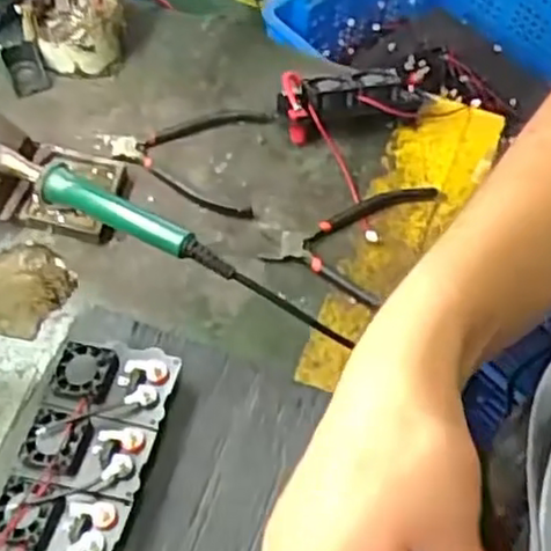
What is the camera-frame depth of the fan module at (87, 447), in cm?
55.0
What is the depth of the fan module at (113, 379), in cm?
57.8
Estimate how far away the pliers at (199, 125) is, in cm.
70.2
